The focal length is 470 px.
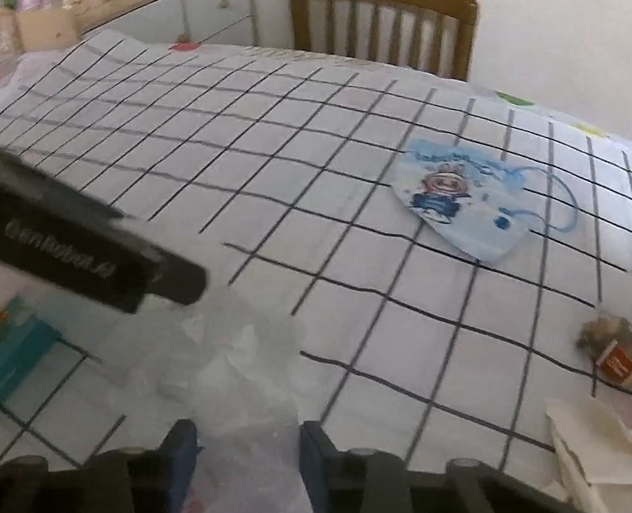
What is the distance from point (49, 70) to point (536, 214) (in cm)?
53.1

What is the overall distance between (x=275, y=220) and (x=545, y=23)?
965 millimetres

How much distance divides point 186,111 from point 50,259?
310 mm

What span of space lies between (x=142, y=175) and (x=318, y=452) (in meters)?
0.272

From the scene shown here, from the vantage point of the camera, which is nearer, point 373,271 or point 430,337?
point 430,337

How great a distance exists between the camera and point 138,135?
364 mm

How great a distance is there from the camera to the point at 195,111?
39.0 centimetres

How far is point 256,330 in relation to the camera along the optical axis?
147mm

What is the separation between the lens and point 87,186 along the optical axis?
312mm

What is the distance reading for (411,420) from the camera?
0.183 m

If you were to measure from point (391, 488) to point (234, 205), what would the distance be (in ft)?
0.761

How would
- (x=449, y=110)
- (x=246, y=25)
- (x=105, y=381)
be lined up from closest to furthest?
(x=105, y=381)
(x=449, y=110)
(x=246, y=25)

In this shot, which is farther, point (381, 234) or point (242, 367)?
point (381, 234)

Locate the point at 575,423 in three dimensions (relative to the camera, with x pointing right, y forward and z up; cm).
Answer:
(11.1, 16.8, -6.5)

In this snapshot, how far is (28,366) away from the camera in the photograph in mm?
191

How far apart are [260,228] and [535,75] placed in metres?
0.984

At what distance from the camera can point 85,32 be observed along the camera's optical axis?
2.054ft

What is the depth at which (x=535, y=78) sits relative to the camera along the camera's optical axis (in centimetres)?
97.4

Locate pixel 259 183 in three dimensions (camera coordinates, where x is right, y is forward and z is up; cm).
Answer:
(-3.6, 30.5, 4.8)

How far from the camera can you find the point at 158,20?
2.581ft

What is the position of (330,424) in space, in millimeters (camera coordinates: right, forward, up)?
(7, 181, -67)

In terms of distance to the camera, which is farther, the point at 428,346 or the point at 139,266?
the point at 428,346

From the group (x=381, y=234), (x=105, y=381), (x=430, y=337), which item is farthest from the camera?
(x=381, y=234)
